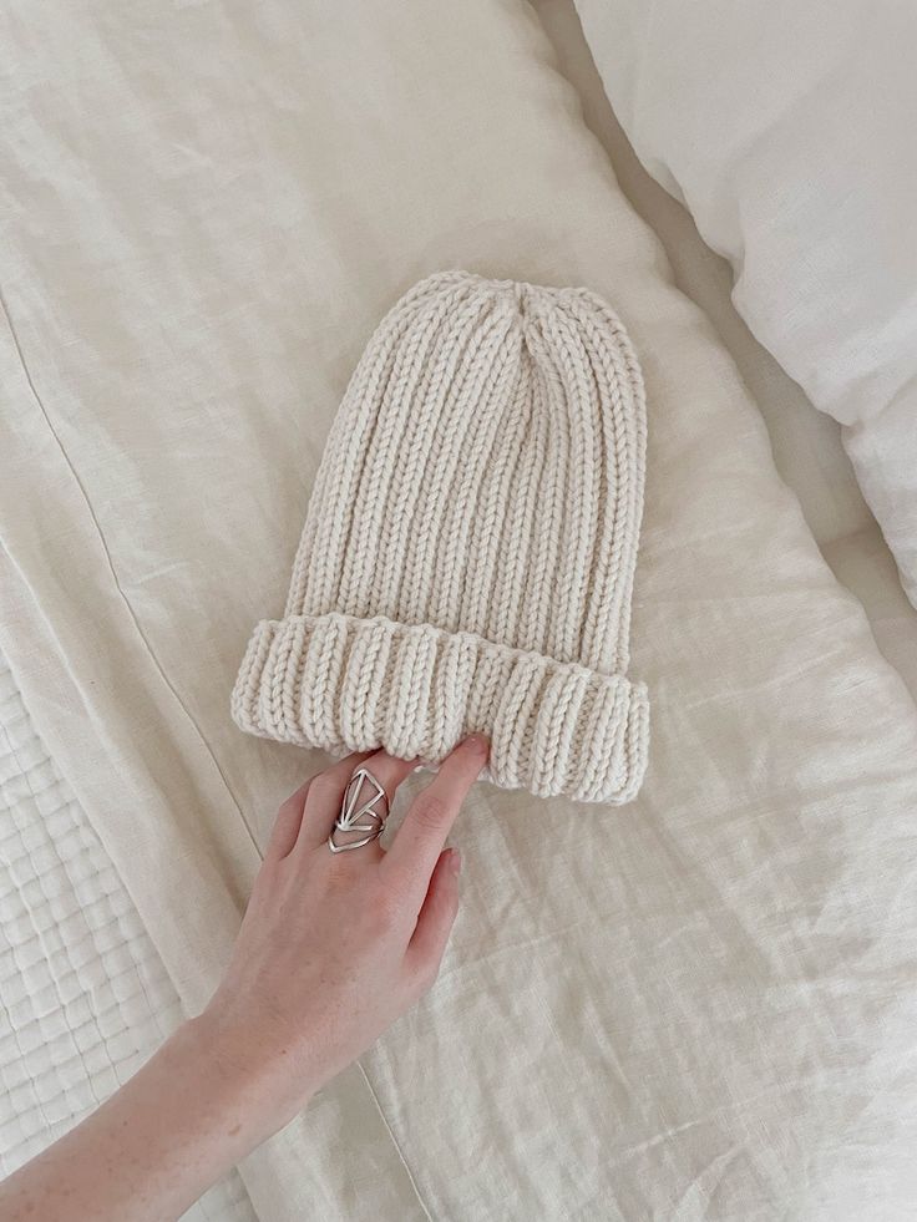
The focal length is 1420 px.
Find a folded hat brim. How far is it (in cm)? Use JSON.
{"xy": [445, 701], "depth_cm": 68.1}
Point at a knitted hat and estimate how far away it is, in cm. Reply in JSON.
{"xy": [472, 548], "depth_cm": 72.7}
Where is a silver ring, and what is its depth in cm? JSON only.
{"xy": [360, 812], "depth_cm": 66.6}
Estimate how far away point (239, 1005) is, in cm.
64.2
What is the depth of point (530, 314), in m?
0.747
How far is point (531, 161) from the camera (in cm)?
77.0
